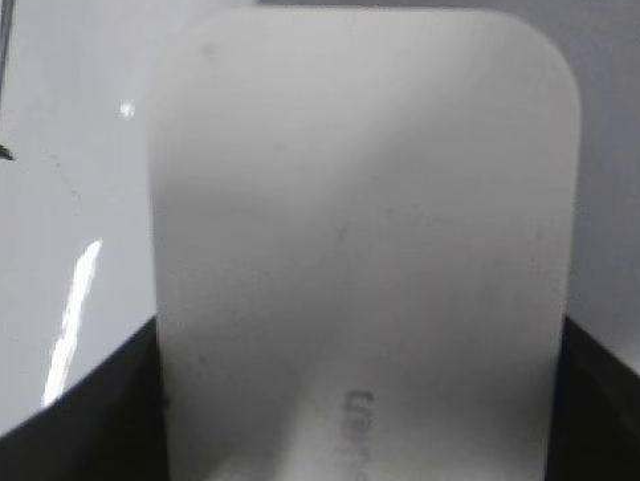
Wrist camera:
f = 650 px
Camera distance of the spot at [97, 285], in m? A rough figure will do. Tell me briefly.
From the viewpoint of this photo, the spot at [97, 285] is 0.15 meters away.
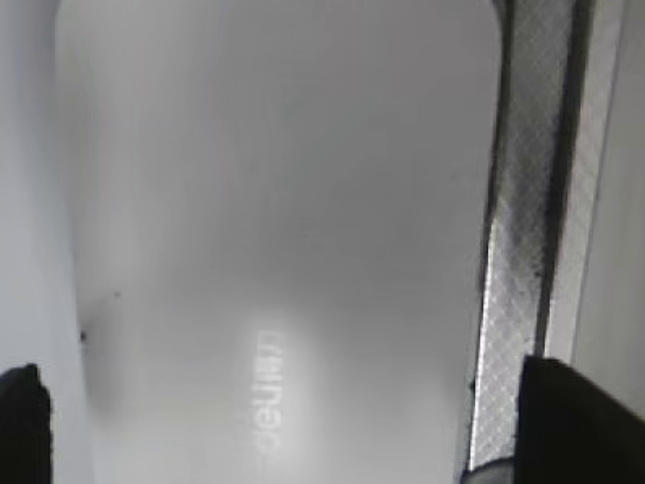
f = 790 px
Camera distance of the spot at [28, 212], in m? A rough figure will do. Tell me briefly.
From the viewpoint of this photo, the spot at [28, 212] is 0.16 meters away.
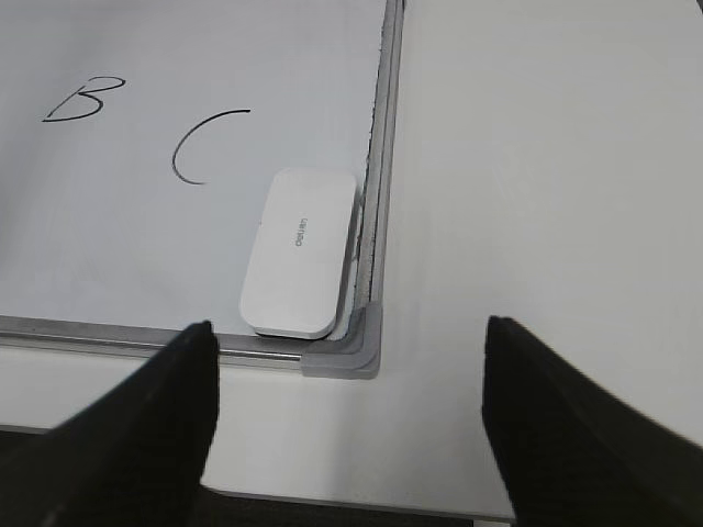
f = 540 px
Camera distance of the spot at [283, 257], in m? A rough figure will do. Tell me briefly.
From the viewpoint of this photo, the spot at [283, 257] is 0.35 meters away.
